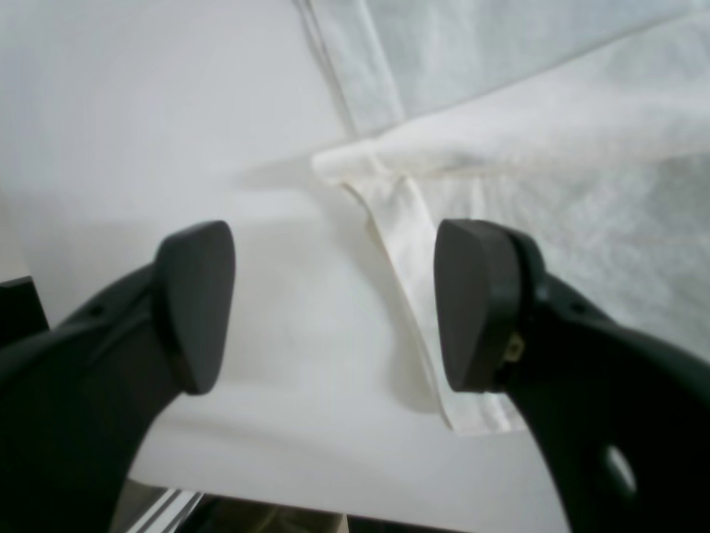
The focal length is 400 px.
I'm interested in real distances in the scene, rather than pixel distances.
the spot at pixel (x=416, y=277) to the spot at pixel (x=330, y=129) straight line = 7 cm
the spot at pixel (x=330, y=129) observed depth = 17 cm
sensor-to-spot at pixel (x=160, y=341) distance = 8 cm
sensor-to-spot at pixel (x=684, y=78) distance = 13 cm
